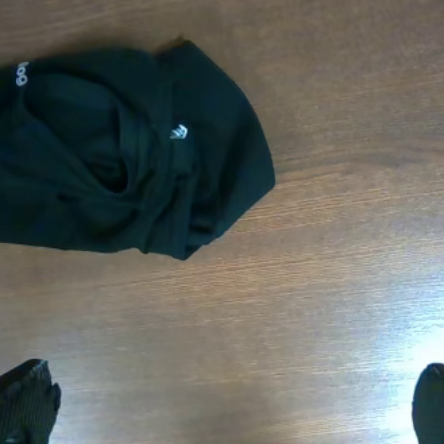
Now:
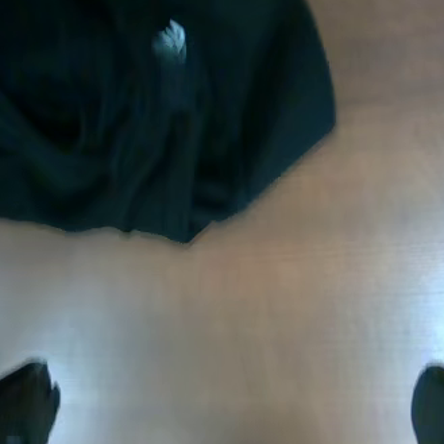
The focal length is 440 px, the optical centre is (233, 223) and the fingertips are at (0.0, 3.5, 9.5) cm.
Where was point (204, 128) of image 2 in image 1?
[196, 184]
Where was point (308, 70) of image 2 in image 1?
[257, 150]
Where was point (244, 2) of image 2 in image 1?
[220, 113]
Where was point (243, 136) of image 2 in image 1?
[221, 189]
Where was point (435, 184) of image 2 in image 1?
[337, 217]
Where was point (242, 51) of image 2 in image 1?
[219, 140]
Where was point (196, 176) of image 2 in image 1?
[191, 213]
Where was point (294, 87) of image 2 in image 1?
[250, 160]
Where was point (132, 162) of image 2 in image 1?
[152, 204]
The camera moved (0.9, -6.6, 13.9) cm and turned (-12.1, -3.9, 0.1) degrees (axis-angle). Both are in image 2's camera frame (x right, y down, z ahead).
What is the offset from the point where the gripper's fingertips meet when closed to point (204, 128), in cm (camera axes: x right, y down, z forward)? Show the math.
Same point in image 1: (196, 184)
Lens distortion: small
Corrected for the turn = (196, 184) rotated by (12.1, 3.9, -0.1) degrees = (225, 87)
Disparity in y = 87 − 128 = -41 px
Pixels from centre = 87 − 223 = -136 px
Depth = (focal length × move down − pixels from centre × move ahead) / disparity = (440 × (-6.6) − (-136) × 13.9) / (-41) = (-2904 − (-1890.4)) / (-41) = -1013.6 / (-41) = 24.7 cm
Right of the camera = (x − centre x) × depth / focal length = (204 − 233) × 24.7 / 440 = -1.6 cm
Down from the camera = (y − centre y) × depth / focal length = (128 − 223) × 24.7 / 440 = -5.3 cm
From the fingertips = (right, down, depth) − fingertips = (-1.6, -5.3, 24.7) − (0.0, 3.5, 9.5) = (-1.6, -8.8, 15.2) cm
Would closing now pinch that exact spot? no
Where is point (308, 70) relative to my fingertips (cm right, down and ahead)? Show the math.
Same point in image 1: (257, 150)
Lens distortion: small
Corrected for the turn = (257, 150) rotated by (12.1, 3.9, -0.1) degrees = (289, 49)
Disparity in y = 49 − 70 = -21 px
Pixels from centre = 49 − 223 = -174 px
Depth = (focal length × move down − pixels from centre × move ahead) / disparity = (440 × (-6.6) − (-174) × 13.9) / (-21) = (-2904 − (-2418.6)) / (-21) = -485.4 / (-21) = 23.1 cm
Right of the camera = (x − centre x) × depth / focal length = (308 − 233) × 23.1 / 440 = 3.9 cm
Down from the camera = (y − centre y) × depth / focal length = (70 − 223) × 23.1 / 440 = -8.0 cm
From the fingertips = (right, down, depth) − fingertips = (3.9, -8.0, 23.1) − (0.0, 3.5, 9.5) = (3.9, -11.5, 13.6) cm
Would closing now pinch that exact spot? no
